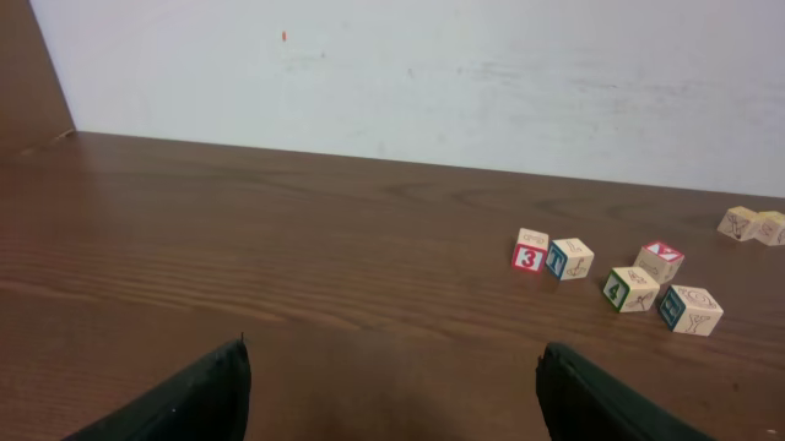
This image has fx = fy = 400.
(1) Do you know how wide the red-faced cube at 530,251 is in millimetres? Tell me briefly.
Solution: It measures about 28 millimeters.
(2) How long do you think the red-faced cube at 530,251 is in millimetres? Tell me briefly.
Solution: 40 millimeters, roughly.
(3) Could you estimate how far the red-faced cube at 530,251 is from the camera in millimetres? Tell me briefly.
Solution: 390 millimeters, roughly.
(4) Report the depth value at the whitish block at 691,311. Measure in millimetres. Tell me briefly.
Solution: Somewhere near 327 millimeters.
